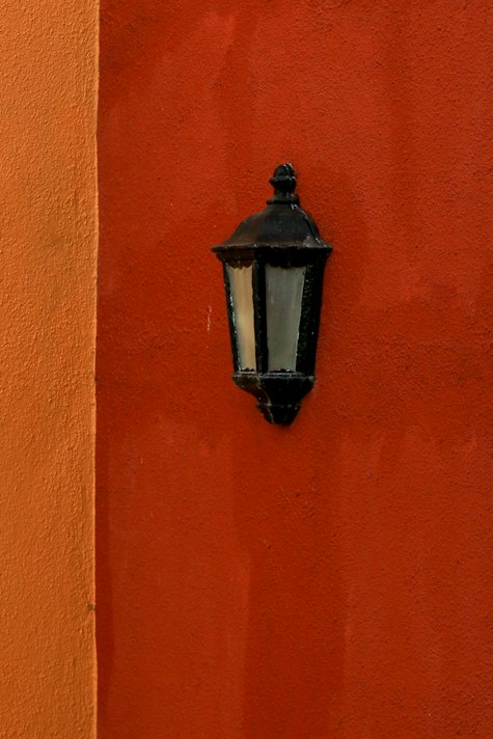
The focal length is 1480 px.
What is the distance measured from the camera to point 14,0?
3.07m

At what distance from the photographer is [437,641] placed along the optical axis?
2.34m

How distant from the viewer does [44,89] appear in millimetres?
3116

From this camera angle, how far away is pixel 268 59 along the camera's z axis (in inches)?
105

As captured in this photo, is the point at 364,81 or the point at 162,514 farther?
the point at 162,514

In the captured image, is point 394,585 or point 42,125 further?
point 42,125

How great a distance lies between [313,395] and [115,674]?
91 cm

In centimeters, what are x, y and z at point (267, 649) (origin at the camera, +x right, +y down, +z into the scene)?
(4, 50, 270)

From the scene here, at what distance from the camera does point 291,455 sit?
265 centimetres

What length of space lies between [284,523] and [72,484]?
681 mm

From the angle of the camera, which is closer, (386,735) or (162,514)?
(386,735)

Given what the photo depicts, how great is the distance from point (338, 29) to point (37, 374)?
104 centimetres

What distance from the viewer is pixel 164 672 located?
118 inches

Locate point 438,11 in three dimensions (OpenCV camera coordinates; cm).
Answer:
(30, -57, 231)

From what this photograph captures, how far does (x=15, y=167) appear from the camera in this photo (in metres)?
3.08

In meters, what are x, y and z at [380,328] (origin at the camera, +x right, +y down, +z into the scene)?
(0.22, -0.07, 2.44)

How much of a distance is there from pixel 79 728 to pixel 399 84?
1.59 m

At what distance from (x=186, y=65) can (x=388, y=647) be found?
1.20 m

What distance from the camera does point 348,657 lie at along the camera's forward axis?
8.25 ft

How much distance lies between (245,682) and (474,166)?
1080mm

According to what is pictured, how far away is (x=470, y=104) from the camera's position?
88.7 inches
